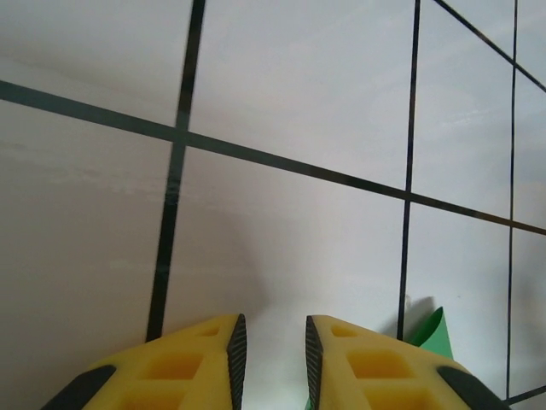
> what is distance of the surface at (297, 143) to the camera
11.2 cm
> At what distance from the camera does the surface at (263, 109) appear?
10.5 cm
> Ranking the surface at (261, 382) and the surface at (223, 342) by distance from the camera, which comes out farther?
The surface at (261, 382)
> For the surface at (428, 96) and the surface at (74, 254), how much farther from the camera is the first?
7.9 cm
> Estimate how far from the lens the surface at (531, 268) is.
21.0 cm
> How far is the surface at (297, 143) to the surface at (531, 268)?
19.2 cm
